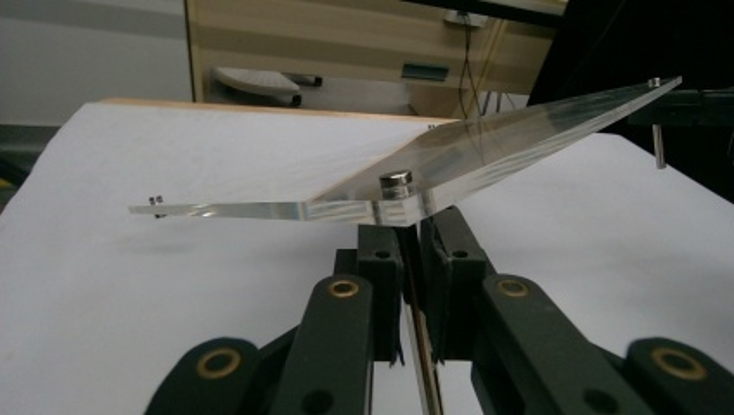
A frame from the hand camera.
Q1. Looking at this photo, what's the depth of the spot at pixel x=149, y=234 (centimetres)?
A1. 27.3 centimetres.

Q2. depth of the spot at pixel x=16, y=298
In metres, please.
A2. 0.215 metres.

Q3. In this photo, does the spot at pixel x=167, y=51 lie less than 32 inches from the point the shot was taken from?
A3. No.

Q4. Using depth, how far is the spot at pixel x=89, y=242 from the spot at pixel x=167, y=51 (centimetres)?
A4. 117.1 centimetres.

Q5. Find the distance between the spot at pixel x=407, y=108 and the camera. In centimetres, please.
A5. 213.7 centimetres.

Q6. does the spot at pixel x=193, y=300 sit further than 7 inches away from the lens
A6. Yes.

